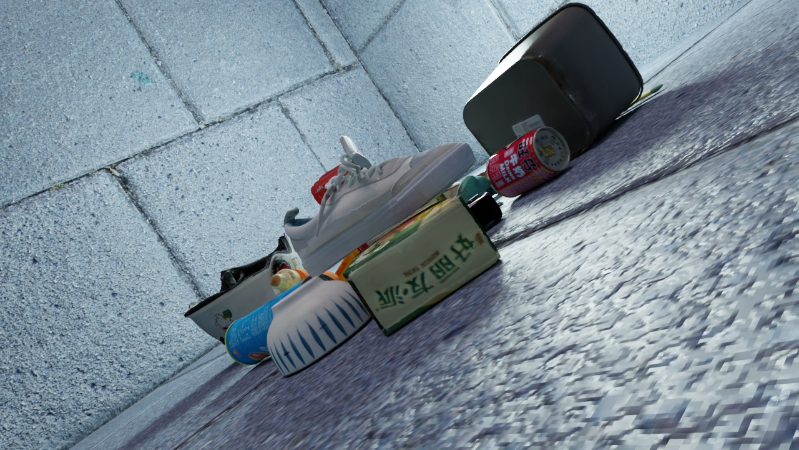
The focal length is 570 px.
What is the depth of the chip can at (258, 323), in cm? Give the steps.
Opposite edges: (226, 331), (310, 280)
True size across the view ≈ 13.4 cm
Apparent size = sqrt((310 - 226)^2 + (331 - 280)^2) = 98 px
Depth = focal length * true size / apparent size = 570 * 13.4 / 98 = 77.9 cm
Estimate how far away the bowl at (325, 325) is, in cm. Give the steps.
Opposite edges: (269, 350), (355, 292)
True size across the view ≈ 10.8 cm
Apparent size = sqrt((355 - 269)^2 + (350 - 292)^2) = 104 px
Depth = focal length * true size / apparent size = 570 * 10.8 / 104 = 59.2 cm
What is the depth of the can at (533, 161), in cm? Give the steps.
Opposite edges: (490, 181), (566, 141)
True size across the view ≈ 11.1 cm
Apparent size = sqrt((566 - 490)^2 + (181 - 141)^2) = 86 px
Depth = focal length * true size / apparent size = 570 * 11.1 / 86 = 73.6 cm
